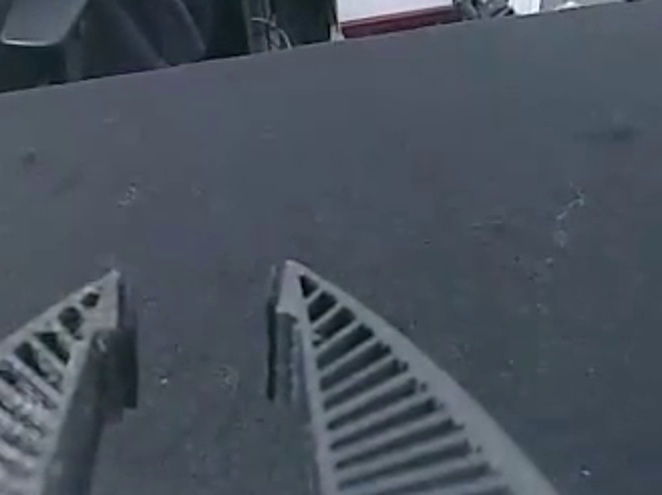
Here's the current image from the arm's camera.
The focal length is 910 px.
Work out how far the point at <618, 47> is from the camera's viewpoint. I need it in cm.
41.0 cm

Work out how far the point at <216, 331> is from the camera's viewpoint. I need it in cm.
30.6 cm

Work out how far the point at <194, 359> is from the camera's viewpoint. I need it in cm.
29.8 cm

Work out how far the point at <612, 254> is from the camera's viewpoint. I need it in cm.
32.2 cm

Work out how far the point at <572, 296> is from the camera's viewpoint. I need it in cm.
30.9 cm

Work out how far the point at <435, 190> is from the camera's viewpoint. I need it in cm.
35.0 cm

